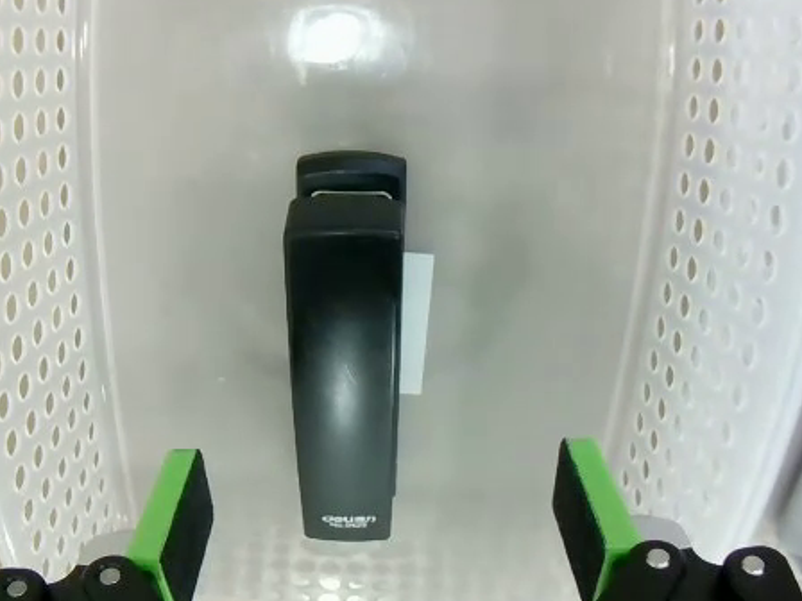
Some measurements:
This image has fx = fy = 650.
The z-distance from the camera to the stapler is 17 cm.
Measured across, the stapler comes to 3 cm.
